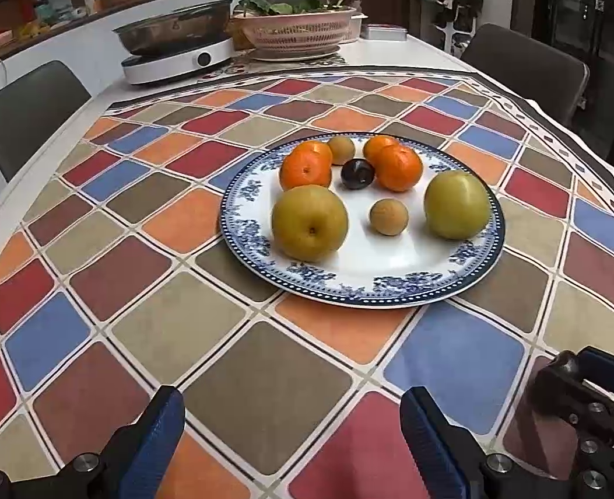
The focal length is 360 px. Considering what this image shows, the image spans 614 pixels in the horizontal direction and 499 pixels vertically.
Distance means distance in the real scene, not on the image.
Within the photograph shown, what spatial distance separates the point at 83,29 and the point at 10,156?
1.245 metres

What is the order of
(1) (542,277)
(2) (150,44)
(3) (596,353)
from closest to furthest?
(3) (596,353) → (1) (542,277) → (2) (150,44)

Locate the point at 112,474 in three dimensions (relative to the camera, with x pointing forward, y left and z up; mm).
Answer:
(66, 48, -54)

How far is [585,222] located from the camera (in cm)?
26.7

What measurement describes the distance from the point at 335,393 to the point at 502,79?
75.0 centimetres

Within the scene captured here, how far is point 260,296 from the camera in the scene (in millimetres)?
217

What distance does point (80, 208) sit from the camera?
31.6 cm

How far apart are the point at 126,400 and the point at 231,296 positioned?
0.090 metres

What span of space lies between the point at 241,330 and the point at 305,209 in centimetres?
7.9

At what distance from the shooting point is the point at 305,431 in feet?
0.506

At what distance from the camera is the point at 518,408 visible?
0.152 metres

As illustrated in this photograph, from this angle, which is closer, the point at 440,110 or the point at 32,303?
the point at 32,303

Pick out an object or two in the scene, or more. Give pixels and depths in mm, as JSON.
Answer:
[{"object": "blue-and-white plate", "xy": [371, 286], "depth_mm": 204}, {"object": "pan", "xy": [175, 28], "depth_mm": 556}]

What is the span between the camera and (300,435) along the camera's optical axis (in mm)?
153

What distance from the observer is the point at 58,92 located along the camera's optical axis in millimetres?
697

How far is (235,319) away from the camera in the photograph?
20.5 cm

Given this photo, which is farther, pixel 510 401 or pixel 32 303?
pixel 32 303

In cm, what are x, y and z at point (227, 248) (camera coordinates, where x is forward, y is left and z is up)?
(25.1, 5.6, 0.1)
